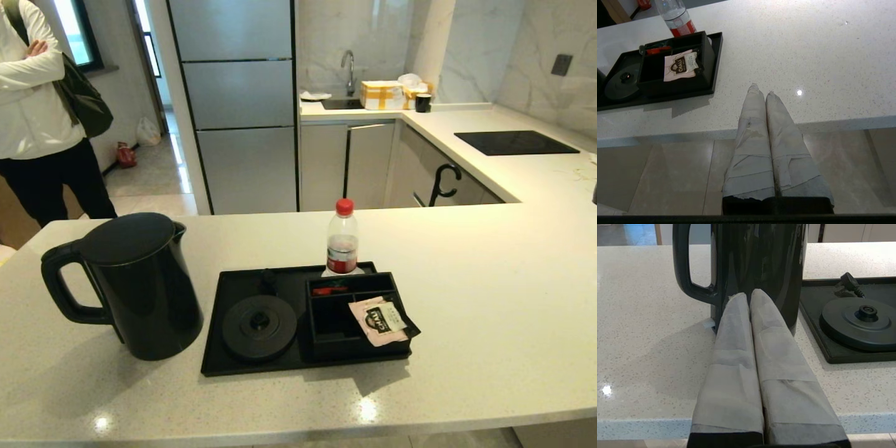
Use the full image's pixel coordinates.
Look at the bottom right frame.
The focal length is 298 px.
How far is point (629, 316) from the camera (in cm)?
55.0
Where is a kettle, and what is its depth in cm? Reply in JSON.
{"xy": [757, 247], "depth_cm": 36.9}
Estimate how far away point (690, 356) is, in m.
0.45
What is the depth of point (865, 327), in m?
0.47
